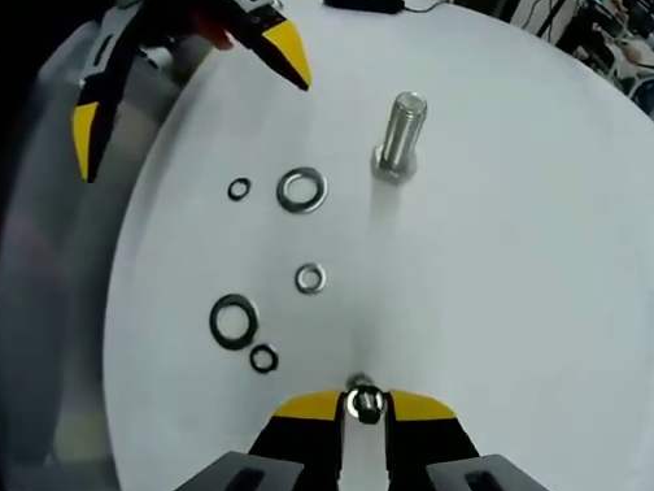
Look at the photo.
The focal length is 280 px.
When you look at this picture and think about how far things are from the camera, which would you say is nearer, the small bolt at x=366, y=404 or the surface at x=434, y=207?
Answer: the small bolt at x=366, y=404
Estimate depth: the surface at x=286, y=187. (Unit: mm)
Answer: 188 mm
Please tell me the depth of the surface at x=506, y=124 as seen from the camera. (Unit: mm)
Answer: 202 mm
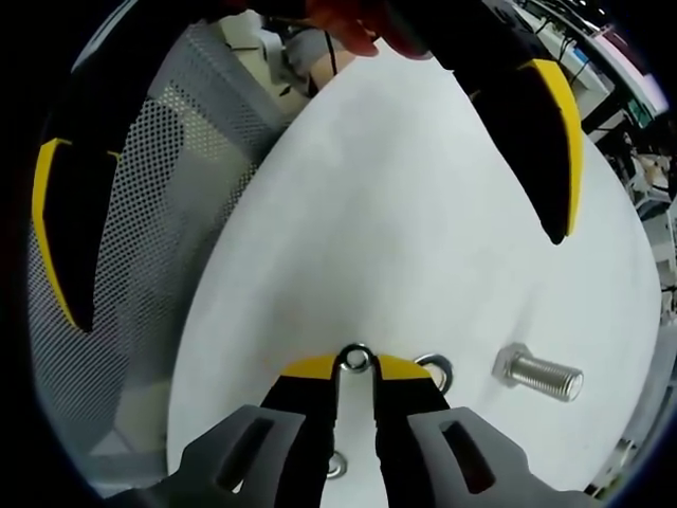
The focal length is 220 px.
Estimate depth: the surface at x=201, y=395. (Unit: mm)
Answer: 115 mm
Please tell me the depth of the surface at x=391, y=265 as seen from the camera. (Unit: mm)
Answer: 128 mm
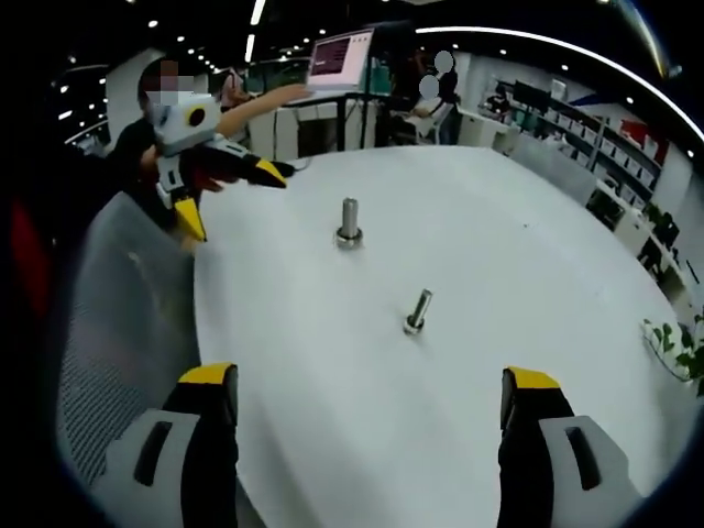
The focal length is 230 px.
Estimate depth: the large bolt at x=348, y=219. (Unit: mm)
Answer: 286 mm
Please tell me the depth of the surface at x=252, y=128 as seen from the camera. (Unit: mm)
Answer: 1596 mm
